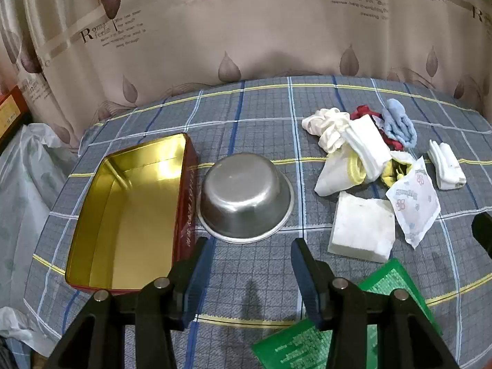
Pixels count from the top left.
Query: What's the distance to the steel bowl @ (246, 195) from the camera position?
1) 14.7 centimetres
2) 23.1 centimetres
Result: 2
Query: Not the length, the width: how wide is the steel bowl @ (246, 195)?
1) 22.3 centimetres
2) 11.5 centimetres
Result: 2
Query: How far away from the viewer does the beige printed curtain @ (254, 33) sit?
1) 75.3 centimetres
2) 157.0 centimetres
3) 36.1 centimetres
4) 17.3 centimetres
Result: 3
